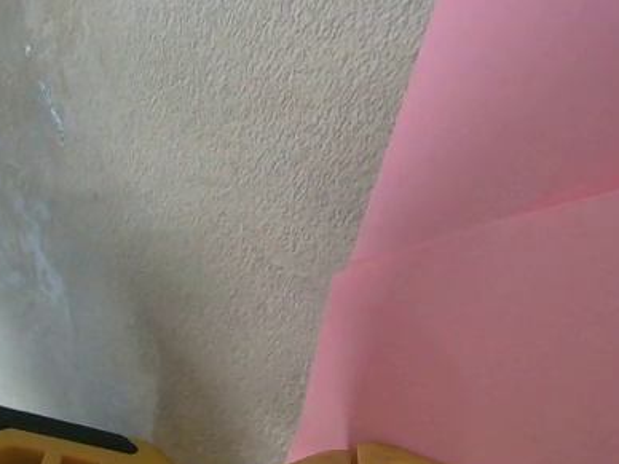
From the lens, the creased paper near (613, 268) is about 55 millimetres away.
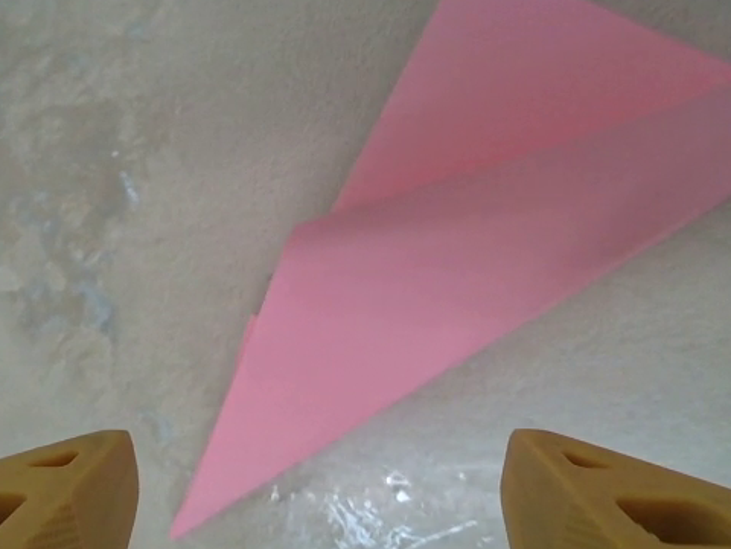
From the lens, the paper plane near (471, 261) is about 151 millimetres away.
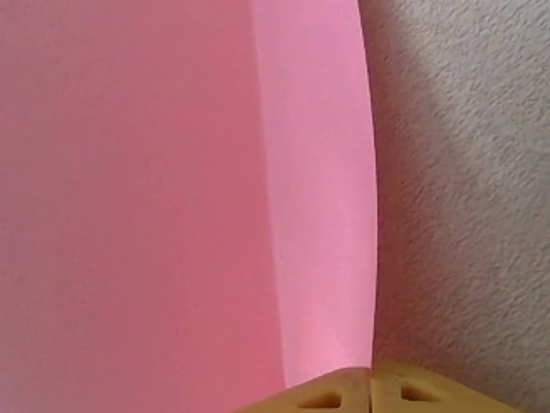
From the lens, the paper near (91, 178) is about 114 millimetres away.
